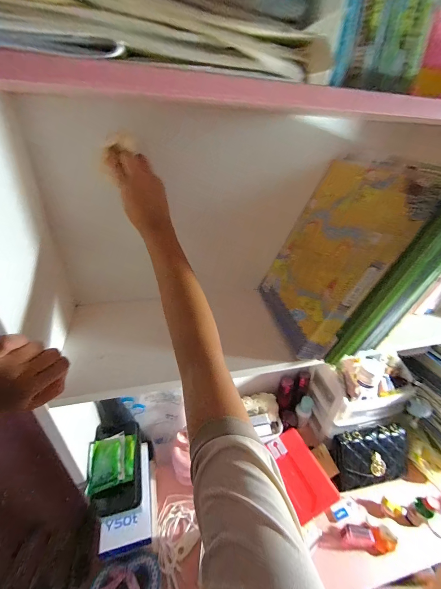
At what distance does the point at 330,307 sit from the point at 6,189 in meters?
0.465

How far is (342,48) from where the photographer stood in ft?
0.727

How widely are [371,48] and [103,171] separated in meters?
0.391

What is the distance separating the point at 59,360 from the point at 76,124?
1.106 feet

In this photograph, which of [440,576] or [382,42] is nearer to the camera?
[382,42]

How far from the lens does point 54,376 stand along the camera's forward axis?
0.315 m

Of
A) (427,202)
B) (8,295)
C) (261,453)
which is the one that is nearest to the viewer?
(261,453)

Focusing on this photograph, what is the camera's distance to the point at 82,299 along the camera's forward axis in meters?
0.482

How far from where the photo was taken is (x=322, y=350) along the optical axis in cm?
42.9

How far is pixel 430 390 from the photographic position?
2.460ft

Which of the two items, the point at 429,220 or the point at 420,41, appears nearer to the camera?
the point at 420,41

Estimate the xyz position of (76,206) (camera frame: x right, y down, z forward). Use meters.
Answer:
(-0.241, -0.148, 0.439)

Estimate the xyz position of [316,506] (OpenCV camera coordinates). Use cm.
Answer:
(23.6, 51.9, 64.2)

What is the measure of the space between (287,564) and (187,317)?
233 millimetres

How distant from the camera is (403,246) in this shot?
0.342 m

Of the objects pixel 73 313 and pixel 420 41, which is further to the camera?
pixel 73 313

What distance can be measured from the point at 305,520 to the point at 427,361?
1.809ft

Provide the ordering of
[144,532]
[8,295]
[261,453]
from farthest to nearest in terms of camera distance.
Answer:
[144,532] → [8,295] → [261,453]

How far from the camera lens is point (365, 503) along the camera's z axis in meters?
0.721

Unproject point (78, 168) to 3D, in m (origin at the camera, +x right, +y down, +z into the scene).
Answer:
(-0.226, -0.200, 0.417)

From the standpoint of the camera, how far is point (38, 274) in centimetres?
43.3

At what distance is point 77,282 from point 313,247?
43.0 cm

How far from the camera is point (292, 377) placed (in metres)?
0.825
